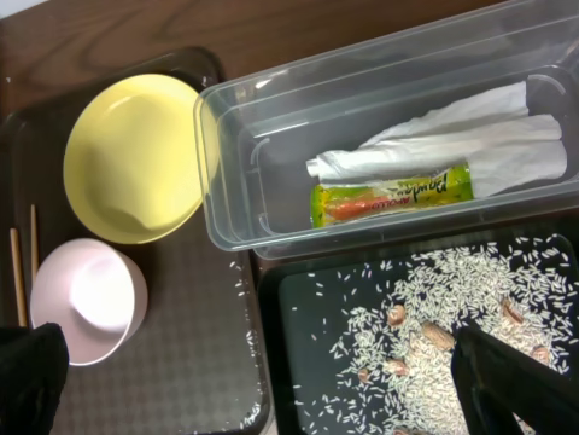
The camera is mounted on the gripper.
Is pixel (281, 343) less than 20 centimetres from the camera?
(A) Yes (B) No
B
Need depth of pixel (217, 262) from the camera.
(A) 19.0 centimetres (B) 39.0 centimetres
B
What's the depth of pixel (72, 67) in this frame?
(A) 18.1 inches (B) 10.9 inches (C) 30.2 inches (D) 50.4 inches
A
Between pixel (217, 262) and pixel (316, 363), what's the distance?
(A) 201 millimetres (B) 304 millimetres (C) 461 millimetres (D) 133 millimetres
D
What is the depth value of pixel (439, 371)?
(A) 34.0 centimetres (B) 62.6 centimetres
A
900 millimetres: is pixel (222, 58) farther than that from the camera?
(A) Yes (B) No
B
